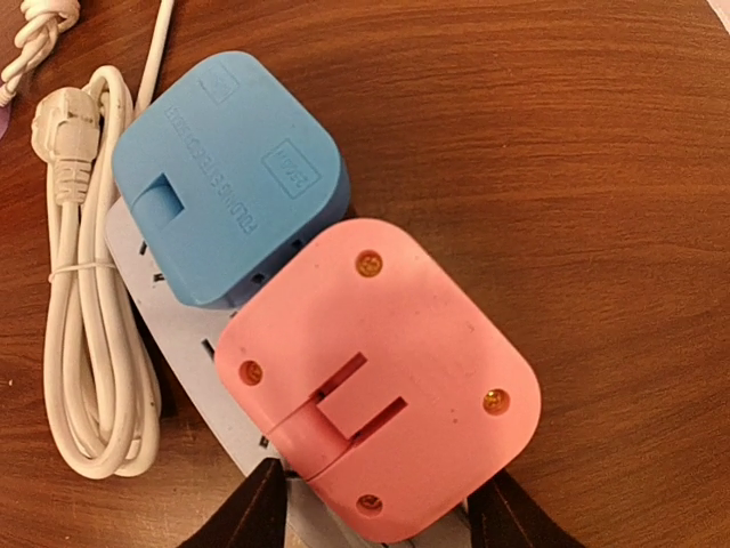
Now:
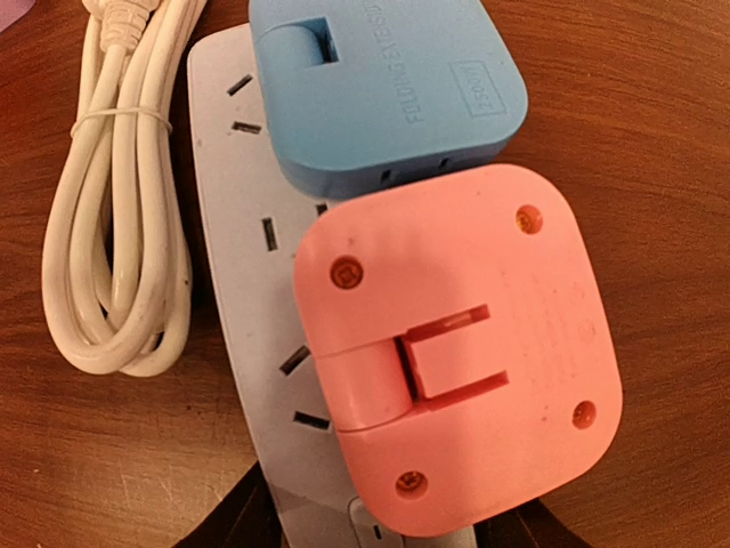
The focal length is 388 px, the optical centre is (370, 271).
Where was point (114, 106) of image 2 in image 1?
[76, 262]
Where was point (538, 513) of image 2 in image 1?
on the gripper
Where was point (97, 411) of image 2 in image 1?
[108, 492]
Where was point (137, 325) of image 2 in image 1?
[117, 445]
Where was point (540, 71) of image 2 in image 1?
[447, 156]
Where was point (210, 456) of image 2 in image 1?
[195, 524]
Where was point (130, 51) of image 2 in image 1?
[81, 204]
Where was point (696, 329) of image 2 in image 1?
[632, 388]
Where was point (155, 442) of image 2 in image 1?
[154, 515]
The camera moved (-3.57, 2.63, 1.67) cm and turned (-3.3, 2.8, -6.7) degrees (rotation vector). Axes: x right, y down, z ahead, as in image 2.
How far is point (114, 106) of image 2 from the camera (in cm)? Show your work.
Same point in image 1: (76, 262)
Lens distortion: too large to triangulate
Depth by eye ≈ 9.4 cm
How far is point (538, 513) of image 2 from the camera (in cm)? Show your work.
Same point in image 1: it moves with the camera, so can't triangulate
Depth by eye ≈ 6.1 cm
